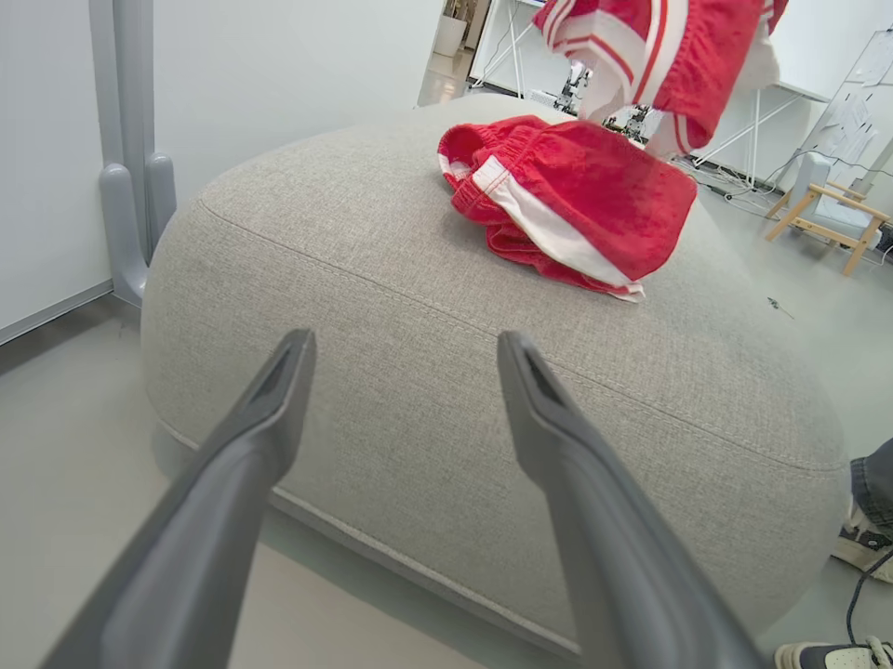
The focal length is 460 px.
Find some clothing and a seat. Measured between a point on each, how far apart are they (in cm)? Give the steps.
Clothing: at (580, 203), depth ≈ 30.3 cm
Seat: at (833, 215), depth ≈ 209.4 cm
Difference across the image ≈ 201.0 cm
Depth difference = 209.4 − 30.3 = 179.1 cm
Total distance = √(difference across the image² + depth difference²) = √(201.0² + 179.1²) = 269.2 cm
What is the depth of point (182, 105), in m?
0.607
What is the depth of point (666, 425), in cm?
27.6
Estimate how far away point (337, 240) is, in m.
0.322
